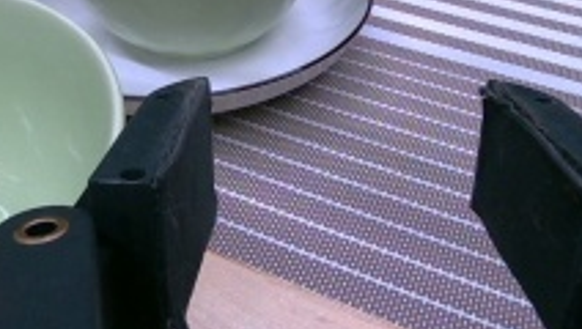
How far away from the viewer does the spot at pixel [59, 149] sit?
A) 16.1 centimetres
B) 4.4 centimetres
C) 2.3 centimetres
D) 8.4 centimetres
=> A
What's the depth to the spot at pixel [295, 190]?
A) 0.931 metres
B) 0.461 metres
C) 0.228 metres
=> C
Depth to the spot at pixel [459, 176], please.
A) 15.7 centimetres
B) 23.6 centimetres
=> B
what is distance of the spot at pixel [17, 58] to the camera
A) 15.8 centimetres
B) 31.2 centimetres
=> A
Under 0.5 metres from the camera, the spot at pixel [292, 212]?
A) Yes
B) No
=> A
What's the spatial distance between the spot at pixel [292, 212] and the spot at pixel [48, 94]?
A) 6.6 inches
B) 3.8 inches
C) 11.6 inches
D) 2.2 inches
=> B
